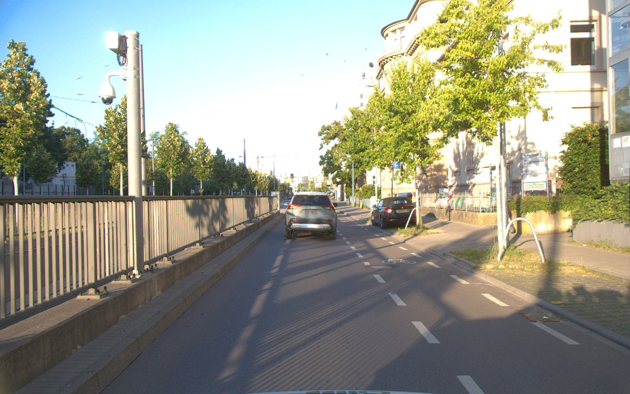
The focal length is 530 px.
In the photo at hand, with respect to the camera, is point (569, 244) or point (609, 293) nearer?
point (609, 293)

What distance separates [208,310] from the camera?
694 centimetres

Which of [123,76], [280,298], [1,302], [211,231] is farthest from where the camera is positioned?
[211,231]

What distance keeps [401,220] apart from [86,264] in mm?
20535

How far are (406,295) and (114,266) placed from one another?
438 centimetres

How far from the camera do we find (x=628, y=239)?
12.1 meters

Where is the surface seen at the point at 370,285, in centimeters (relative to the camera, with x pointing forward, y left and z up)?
(911, -87, -150)

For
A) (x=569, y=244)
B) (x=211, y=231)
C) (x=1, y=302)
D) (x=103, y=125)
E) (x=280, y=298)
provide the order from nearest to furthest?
(x=1, y=302)
(x=280, y=298)
(x=211, y=231)
(x=569, y=244)
(x=103, y=125)

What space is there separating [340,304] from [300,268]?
3.82 metres

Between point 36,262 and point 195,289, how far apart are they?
11.7 feet

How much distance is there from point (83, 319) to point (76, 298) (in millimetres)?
617

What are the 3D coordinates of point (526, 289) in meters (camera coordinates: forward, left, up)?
(8.56, -3.34, -1.47)

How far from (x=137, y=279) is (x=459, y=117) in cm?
811

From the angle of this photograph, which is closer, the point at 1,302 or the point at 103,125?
the point at 1,302

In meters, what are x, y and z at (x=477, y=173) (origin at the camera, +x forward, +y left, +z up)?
(29.34, -8.74, 1.05)

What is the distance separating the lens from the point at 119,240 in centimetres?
624

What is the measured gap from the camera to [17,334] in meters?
3.99

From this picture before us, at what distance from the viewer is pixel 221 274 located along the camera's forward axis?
32.2 ft

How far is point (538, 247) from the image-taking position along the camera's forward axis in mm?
13484

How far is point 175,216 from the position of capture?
28.8ft

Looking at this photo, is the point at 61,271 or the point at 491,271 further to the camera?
the point at 491,271

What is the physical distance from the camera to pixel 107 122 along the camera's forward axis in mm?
26709

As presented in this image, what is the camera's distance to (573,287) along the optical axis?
28.0 feet
